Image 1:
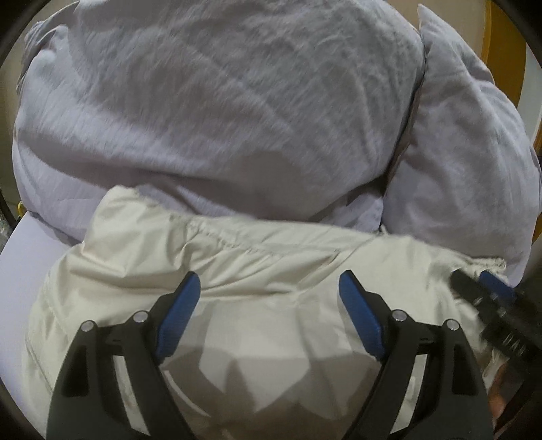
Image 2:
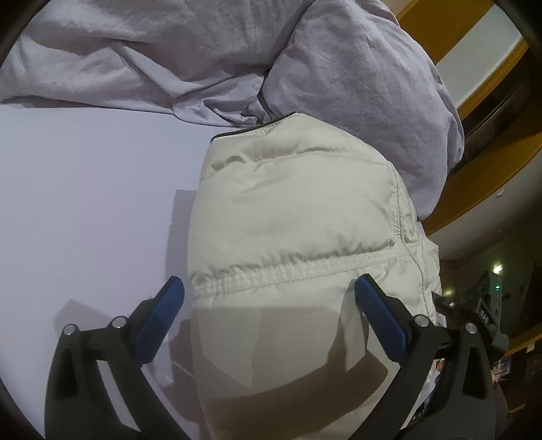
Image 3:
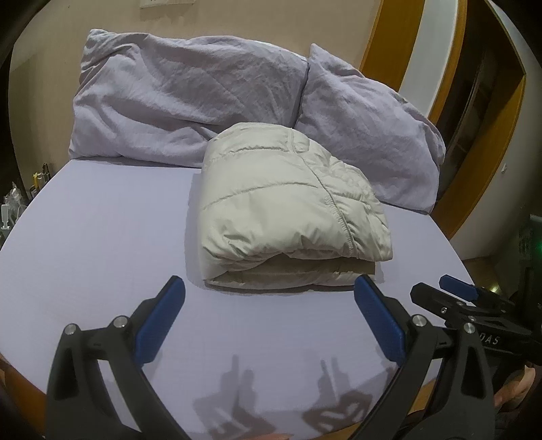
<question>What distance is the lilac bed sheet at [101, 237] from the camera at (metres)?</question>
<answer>0.246</answer>
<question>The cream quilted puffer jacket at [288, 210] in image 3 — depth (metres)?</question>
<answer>0.209</answer>
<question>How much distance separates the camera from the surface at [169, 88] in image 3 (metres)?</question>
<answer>0.349</answer>
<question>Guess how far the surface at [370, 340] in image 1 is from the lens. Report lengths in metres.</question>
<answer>0.067</answer>
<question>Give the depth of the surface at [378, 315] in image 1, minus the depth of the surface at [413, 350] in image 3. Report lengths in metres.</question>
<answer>0.021</answer>
